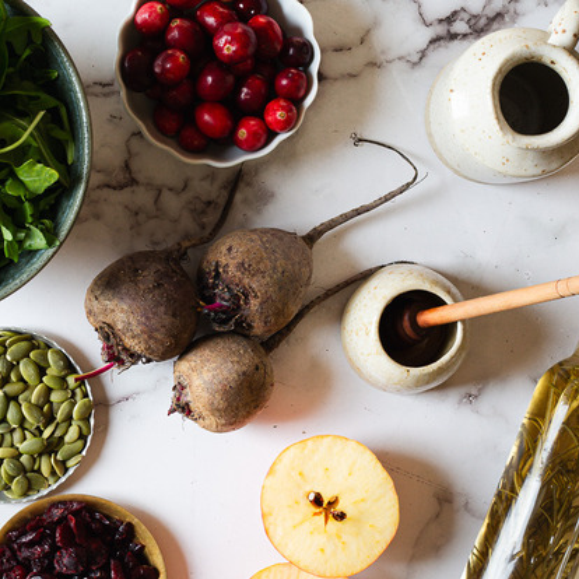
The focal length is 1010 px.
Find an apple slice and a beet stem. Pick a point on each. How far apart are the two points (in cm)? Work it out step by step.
Apple slice: at (329, 505), depth ≈ 53.2 cm
Beet stem: at (312, 305), depth ≈ 55.5 cm
Difference in the image plane ≈ 10.5 cm
Depth difference = 55.5 − 53.2 = 2.3 cm
Straight-line distance = √(difference in the image plane² + depth difference²) = √(10.5² + 2.3²) = 10.7 cm
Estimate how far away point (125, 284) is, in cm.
51.1
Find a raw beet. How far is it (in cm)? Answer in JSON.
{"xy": [267, 270], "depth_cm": 51.1}
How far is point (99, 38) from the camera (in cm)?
54.6
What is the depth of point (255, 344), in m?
0.529
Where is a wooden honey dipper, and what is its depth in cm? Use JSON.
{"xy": [511, 301], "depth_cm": 47.8}
